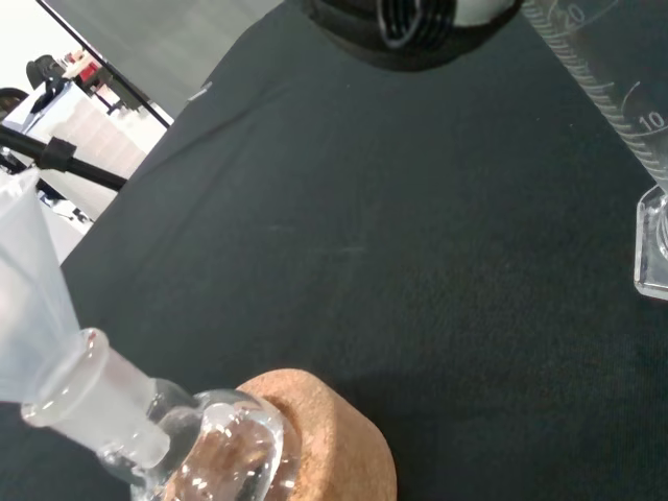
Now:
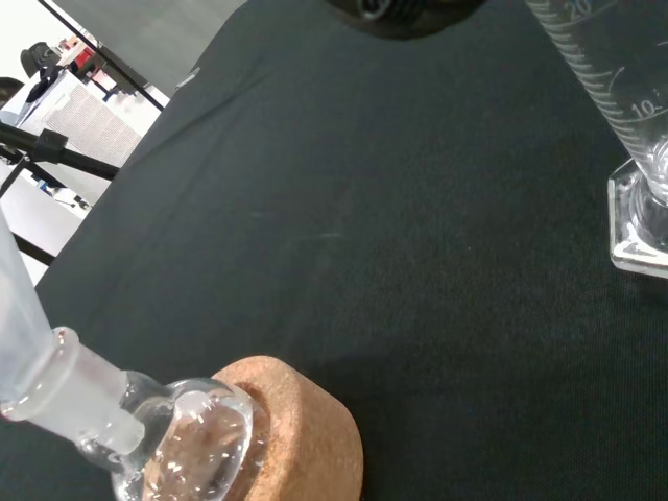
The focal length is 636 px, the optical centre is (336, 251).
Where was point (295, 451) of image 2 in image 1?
[330, 470]
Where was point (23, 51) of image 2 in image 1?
[29, 63]
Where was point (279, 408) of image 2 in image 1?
[311, 424]
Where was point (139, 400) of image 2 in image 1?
[165, 410]
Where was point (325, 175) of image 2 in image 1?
[346, 189]
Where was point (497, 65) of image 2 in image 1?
[530, 82]
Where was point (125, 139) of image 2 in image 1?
[128, 153]
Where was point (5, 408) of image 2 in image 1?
[27, 413]
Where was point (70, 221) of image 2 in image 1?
[69, 234]
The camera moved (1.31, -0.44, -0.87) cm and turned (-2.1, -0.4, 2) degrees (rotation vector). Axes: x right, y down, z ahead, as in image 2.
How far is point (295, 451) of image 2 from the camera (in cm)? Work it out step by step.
Match in image 1: (330, 470)
Lens distortion: small
Corrected for the turn = (330, 470) rotated by (2.1, 0.4, -2) degrees = (342, 444)
Shift in x = 342 - 295 = 47 px
Pixels from centre = 342 - 336 = 6 px
Depth = (focal length * move right - pixels from centre * move ahead) / shift = (636 * 1.31 - 6 * (-0.87)) / 47 = (833.16 - (-5.22)) / 47 = 838.38 / 47 = 17.8 cm
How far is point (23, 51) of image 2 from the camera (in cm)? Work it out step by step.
Match in image 1: (29, 63)
Lens distortion: small
Corrected for the turn = (29, 63) rotated by (2.1, 0.4, -2) degrees = (24, 49)
Shift in y = 49 - 51 = -2 px, too small to triangulate
Depth ≈ 460.9 cm
